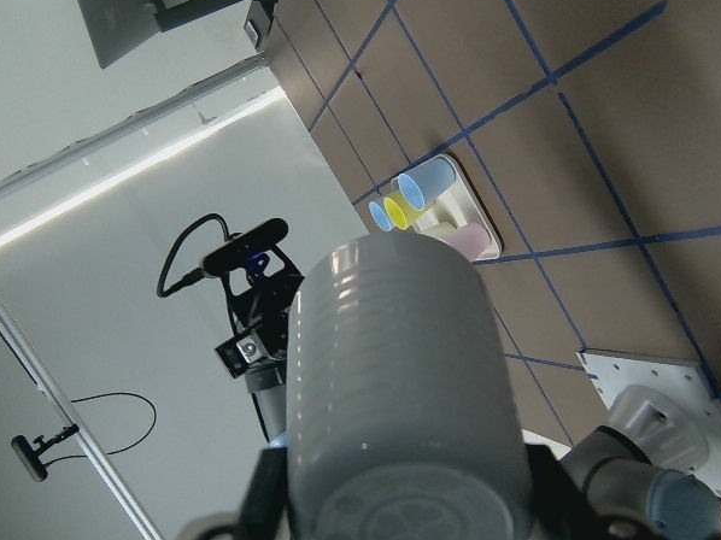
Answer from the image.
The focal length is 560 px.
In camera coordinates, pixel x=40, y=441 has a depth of 139 centimetres.
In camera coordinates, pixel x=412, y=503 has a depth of 13 centimetres.
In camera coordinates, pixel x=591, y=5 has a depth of 60 centimetres.
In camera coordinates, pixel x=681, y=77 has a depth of 55 centimetres.
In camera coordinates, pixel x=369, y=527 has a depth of 13 centimetres.
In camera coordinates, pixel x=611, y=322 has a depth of 87 centimetres.
